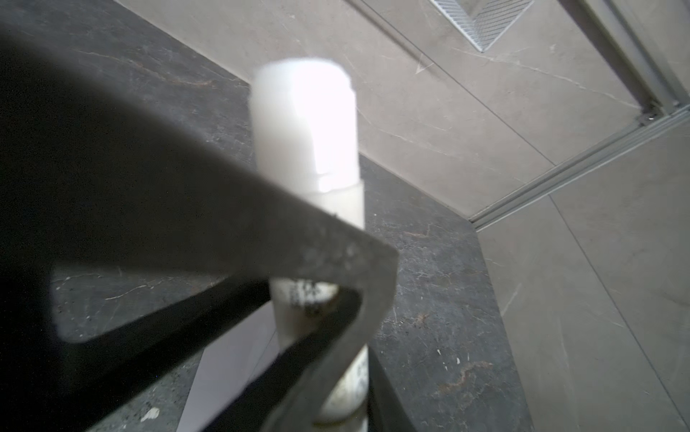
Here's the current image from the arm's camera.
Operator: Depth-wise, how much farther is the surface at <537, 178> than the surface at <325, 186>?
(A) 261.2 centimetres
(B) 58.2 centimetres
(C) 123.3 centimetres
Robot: B
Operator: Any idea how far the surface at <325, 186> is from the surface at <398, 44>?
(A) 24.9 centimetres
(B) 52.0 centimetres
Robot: B
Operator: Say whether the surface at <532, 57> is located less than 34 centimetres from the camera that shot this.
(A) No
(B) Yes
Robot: A
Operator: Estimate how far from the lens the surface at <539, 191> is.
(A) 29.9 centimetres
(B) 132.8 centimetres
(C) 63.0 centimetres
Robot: C
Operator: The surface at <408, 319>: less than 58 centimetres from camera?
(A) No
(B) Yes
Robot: B
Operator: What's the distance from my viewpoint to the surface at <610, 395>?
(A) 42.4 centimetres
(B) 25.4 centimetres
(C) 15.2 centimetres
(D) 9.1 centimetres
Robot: A
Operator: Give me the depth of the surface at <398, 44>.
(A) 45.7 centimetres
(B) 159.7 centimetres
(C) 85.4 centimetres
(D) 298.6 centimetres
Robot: A
